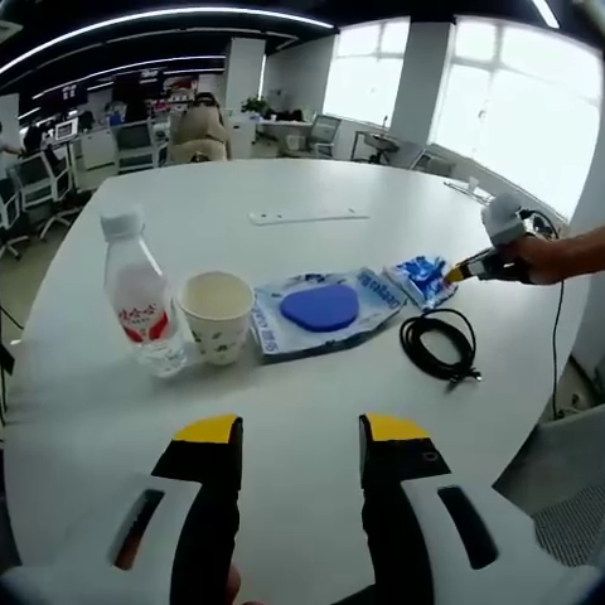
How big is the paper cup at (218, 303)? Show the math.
Physical size ≈ 8.8 cm
Endpoints: (205, 272), (240, 353)
Size in the image = √((240 - 205)² + (353 - 272)²) = 88 px
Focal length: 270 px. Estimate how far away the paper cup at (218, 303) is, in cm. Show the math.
Depth = focal length · physical size / size in the image = 270 · 8.8 / 88 = 27.0 cm
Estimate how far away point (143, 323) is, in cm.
18.6
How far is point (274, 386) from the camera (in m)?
0.258
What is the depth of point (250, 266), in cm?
40.4
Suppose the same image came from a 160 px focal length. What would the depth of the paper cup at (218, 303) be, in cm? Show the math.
Depth = focal length · physical size / size in the image = 160 · 8.8 / 88 = 16.0 cm
